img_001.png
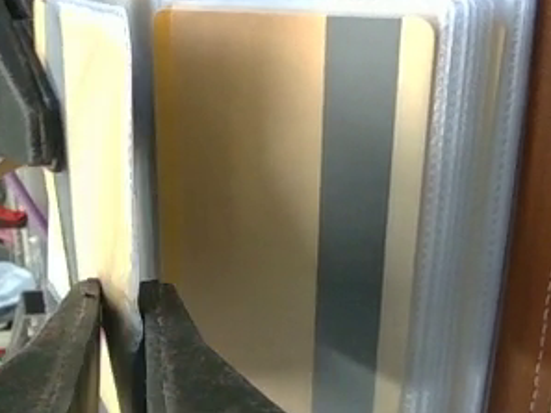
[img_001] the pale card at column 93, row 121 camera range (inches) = 5
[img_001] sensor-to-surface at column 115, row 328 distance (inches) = 5
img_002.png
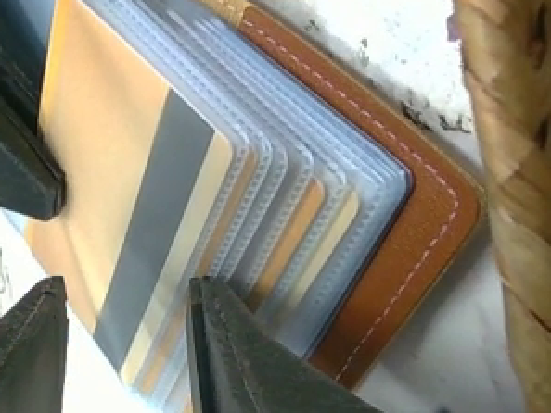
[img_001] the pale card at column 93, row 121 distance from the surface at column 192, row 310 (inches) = 2
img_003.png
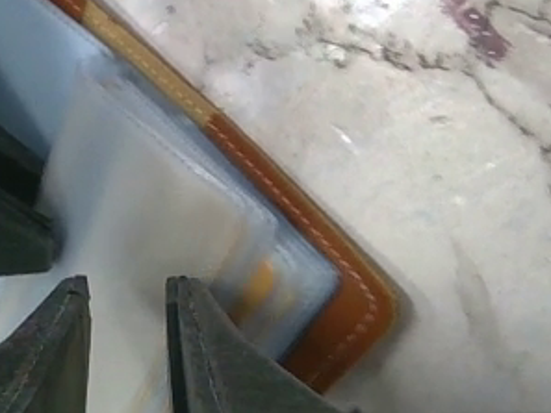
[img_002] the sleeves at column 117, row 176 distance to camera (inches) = 6
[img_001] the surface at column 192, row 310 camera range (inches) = 7
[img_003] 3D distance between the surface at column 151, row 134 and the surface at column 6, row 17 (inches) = 2
